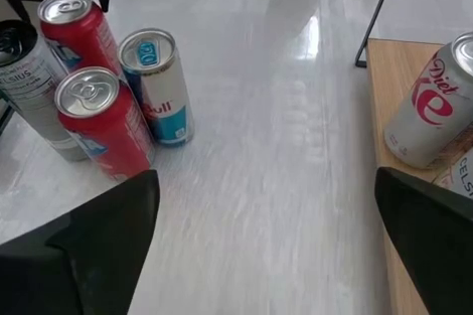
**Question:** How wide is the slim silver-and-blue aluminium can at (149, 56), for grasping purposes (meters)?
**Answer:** About 0.047 m.

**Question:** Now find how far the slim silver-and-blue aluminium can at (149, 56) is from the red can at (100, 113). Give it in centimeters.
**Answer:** The distance is about 6.3 cm.

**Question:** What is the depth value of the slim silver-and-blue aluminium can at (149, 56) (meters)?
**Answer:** It's roughly 0.278 m from the lens.

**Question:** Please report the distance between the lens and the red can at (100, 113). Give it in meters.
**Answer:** Roughly 0.261 m from the viewpoint.

